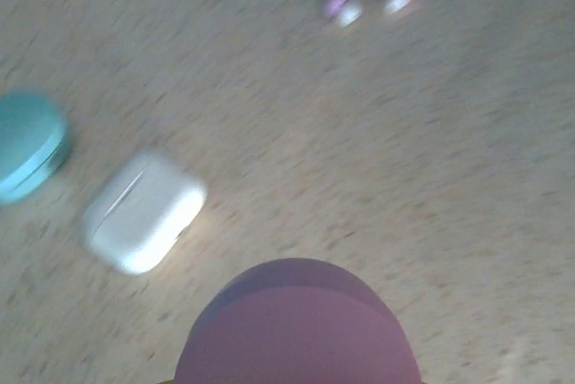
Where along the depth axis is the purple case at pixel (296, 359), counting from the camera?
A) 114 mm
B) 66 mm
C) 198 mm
B) 66 mm

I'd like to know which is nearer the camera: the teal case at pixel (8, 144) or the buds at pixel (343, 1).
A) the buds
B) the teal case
B) the teal case

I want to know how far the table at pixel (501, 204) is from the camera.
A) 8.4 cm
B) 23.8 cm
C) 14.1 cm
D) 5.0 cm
B) 23.8 cm

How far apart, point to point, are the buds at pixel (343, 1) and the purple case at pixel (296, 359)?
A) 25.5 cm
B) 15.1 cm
A) 25.5 cm

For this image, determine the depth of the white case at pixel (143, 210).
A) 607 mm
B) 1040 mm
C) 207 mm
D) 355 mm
C) 207 mm

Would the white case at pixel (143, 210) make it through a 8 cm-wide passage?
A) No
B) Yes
B) Yes

